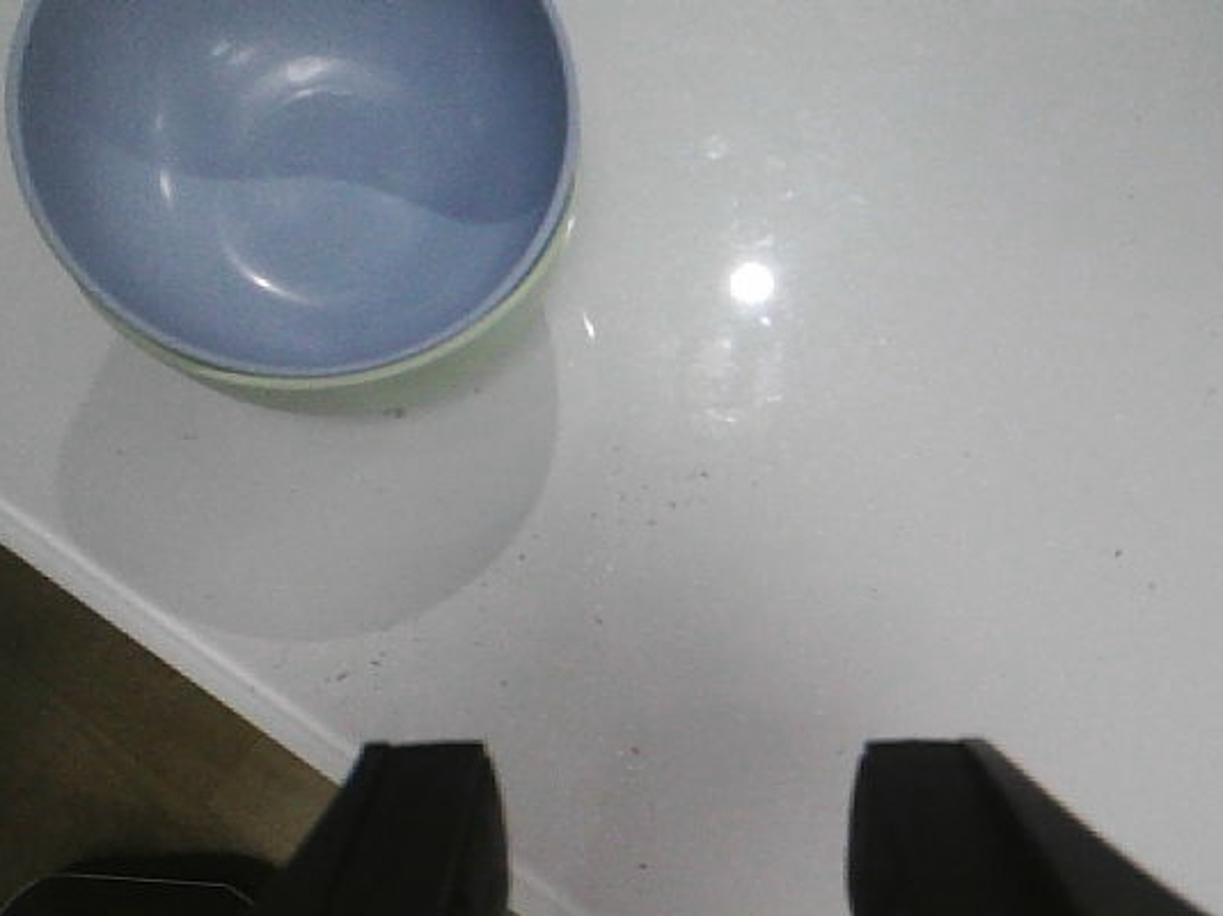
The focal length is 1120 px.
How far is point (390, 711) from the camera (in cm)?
30.1
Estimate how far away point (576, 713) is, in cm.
30.2
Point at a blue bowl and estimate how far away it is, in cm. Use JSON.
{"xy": [303, 193], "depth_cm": 33.8}
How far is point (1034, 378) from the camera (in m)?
0.341
